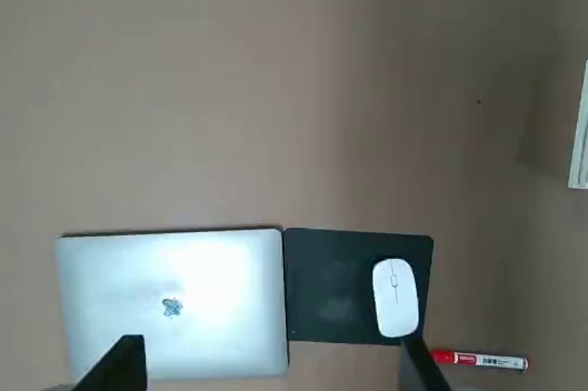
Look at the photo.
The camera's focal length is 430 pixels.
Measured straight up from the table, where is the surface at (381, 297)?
0.9 in
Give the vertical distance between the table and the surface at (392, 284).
0.9 in
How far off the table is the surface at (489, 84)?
0.0 in
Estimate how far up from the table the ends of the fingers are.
16.9 in
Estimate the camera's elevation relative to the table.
22.7 in
